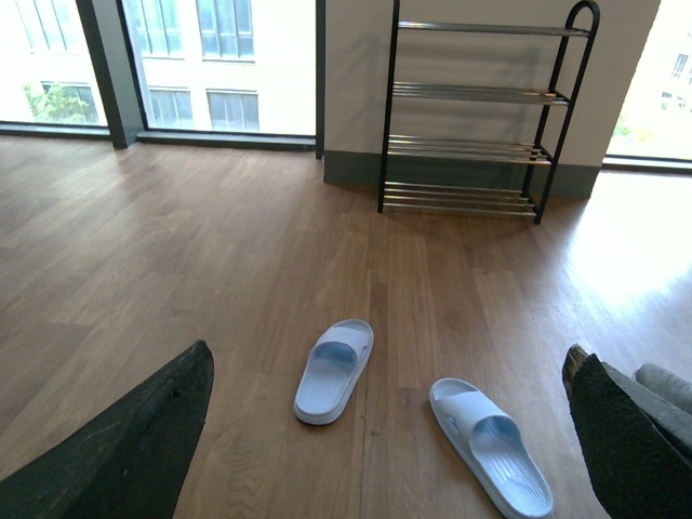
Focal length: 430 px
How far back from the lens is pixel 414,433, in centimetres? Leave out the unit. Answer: 67.6
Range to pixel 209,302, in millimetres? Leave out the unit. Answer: 933
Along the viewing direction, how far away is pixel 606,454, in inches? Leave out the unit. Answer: 3.3
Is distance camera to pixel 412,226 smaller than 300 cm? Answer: Yep
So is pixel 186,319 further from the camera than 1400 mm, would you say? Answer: Nope
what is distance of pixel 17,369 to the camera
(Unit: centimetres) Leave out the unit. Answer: 76.0
